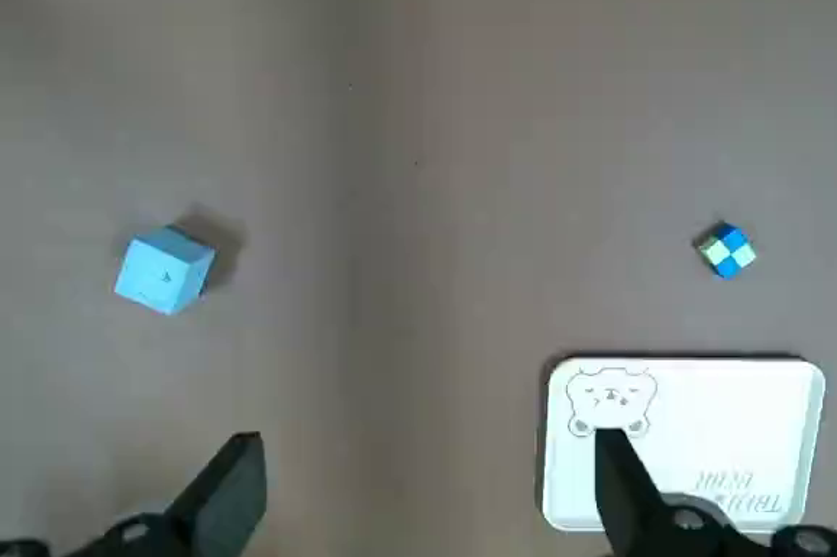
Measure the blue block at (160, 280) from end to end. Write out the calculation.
Physical size: about 8.1 cm
Edges: (149, 306), (180, 233)
Apparent size = sqrt((180 - 149)^2 + (306 - 233)^2) = 79 px
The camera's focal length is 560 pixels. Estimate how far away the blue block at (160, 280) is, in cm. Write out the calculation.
Depth = focal length * physical size / apparent size = 560 * 8.1 / 79 = 57.4 cm
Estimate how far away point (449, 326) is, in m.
0.62
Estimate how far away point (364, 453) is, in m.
0.65
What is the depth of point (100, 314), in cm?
61.7
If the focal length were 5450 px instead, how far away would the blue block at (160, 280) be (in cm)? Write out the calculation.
Depth = focal length * physical size / apparent size = 5450 * 8.1 / 79 = 558.8 cm
